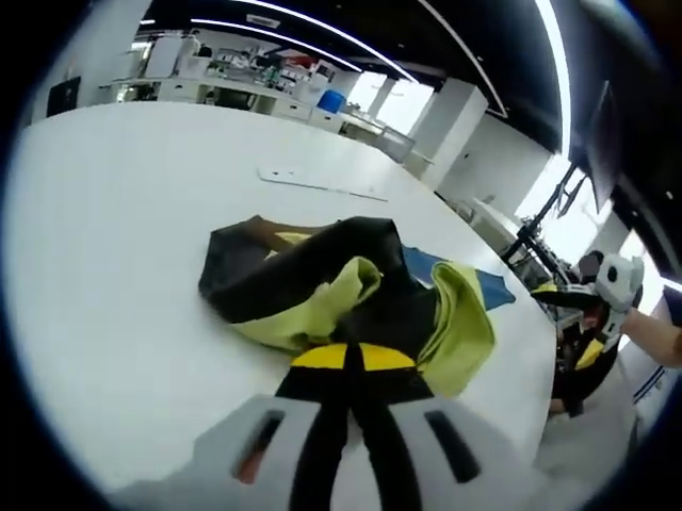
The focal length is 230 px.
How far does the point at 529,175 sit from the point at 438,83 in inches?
118.20

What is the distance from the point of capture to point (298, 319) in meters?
0.13

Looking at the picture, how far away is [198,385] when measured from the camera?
0.10 m

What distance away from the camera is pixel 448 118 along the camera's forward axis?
3.51m

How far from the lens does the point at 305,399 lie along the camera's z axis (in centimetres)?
6.6

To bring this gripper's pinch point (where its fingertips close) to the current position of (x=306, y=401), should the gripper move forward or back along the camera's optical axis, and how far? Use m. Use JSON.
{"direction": "back", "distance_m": 0.061}

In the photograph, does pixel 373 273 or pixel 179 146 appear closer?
pixel 373 273

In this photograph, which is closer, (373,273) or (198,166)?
(373,273)

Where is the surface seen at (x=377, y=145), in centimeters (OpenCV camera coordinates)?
(33.5, -130.7, 256.3)

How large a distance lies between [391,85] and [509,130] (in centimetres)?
360.4

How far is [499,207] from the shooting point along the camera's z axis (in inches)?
158.20

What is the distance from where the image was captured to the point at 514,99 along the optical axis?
2.63m

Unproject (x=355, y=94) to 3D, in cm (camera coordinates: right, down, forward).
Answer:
(15.4, -518.6, 614.9)

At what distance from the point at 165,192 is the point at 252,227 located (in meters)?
0.14

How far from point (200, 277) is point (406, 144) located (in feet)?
9.22

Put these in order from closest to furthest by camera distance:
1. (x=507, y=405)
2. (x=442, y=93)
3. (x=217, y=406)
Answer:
(x=217, y=406) < (x=507, y=405) < (x=442, y=93)

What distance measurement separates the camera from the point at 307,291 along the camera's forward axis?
0.14m

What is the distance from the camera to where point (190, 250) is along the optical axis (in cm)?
17.5

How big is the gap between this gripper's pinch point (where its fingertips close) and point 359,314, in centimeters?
1.8

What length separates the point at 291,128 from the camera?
2.275 feet

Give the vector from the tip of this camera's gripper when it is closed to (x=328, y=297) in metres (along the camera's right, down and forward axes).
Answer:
(-0.010, -0.023, 0.007)

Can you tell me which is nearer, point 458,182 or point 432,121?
point 432,121

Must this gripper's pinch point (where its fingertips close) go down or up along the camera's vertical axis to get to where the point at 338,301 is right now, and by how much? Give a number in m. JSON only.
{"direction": "up", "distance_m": 0.020}

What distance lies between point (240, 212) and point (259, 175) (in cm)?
12.2

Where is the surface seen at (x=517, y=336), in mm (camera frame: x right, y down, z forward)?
(328, 170, 328)

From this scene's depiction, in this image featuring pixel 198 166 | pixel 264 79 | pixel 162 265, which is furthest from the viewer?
pixel 264 79

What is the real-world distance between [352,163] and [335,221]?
1.263ft
